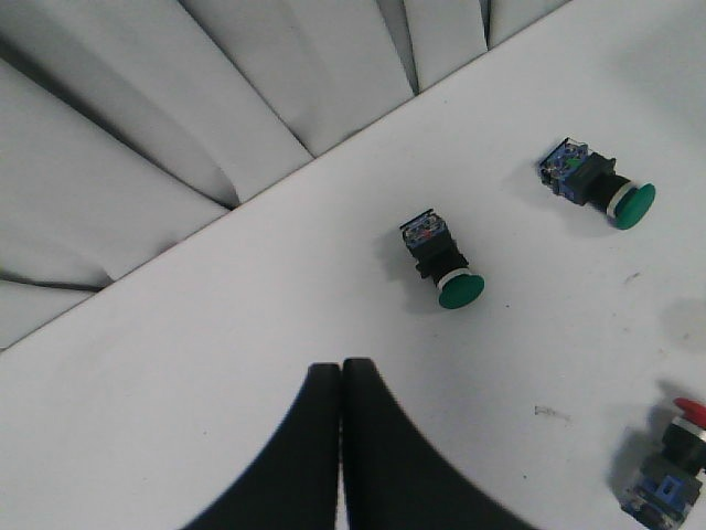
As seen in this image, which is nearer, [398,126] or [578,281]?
[578,281]

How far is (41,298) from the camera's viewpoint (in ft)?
1.72

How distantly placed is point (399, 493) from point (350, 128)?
485 mm

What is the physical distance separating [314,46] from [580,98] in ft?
0.77

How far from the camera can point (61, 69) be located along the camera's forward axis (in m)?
0.35

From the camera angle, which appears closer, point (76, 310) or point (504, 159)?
point (504, 159)

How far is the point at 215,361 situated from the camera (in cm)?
48.7

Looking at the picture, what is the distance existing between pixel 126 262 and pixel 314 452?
517 millimetres

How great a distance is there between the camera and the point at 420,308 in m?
0.44

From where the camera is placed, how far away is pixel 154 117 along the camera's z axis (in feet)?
1.33

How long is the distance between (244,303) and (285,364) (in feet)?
0.24

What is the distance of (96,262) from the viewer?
51.8cm

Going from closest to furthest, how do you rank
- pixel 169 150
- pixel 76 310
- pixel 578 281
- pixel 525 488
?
pixel 525 488 < pixel 578 281 < pixel 169 150 < pixel 76 310

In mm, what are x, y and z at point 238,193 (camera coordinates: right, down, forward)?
(-112, -46, 528)

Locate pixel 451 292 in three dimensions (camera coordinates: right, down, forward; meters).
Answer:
(0.075, 0.039, 0.414)

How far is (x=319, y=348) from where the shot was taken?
0.46 meters

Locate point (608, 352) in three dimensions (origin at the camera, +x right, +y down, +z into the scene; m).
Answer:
(0.180, 0.079, 0.386)

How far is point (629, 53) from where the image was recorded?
469 mm

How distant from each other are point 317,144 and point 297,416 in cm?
46.8

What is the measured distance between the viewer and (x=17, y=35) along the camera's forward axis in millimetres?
321

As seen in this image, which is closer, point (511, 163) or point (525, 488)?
point (525, 488)

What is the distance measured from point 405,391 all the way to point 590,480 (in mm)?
138

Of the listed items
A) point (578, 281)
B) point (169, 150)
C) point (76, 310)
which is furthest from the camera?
point (76, 310)
